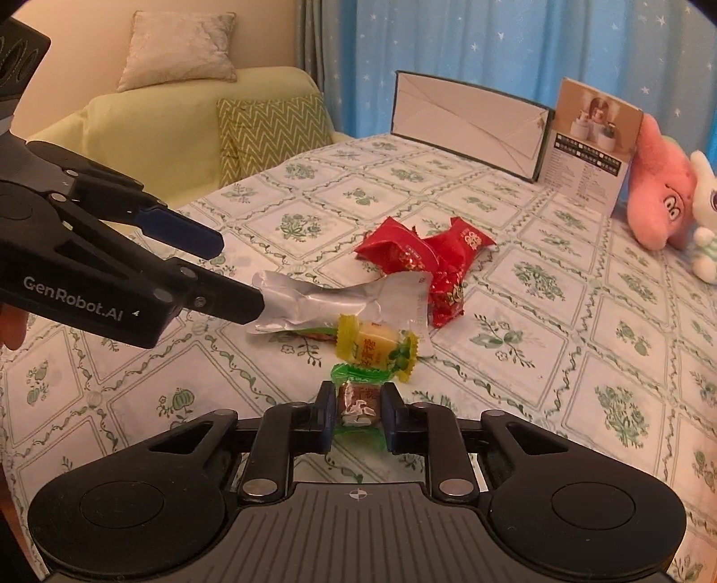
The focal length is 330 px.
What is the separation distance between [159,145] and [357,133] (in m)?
0.773

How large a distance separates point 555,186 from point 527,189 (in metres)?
0.074

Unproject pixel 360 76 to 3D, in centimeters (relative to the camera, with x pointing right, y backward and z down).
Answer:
(1.7, -107.5, -90.4)

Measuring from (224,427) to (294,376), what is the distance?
10.4 cm

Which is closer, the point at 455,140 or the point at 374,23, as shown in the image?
the point at 455,140

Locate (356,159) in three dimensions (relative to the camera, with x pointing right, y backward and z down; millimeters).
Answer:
(0, -430, -207)

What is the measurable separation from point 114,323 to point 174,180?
117.9 cm

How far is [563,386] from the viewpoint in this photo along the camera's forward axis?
0.591 feet

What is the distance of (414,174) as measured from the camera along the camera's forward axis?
402 mm

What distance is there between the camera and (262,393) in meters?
0.173

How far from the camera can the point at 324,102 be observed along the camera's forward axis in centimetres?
124.4

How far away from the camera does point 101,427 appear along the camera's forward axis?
0.473 feet

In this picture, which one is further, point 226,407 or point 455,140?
point 455,140

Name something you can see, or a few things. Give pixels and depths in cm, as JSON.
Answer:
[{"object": "yellow candy", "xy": [374, 348], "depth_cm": 17.5}, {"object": "green wrapper", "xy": [357, 400], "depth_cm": 13.3}]

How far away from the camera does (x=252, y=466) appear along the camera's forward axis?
2.49 inches

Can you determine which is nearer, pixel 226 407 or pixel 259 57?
pixel 226 407

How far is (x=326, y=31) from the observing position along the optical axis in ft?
3.347

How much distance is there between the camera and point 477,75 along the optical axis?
0.705 m
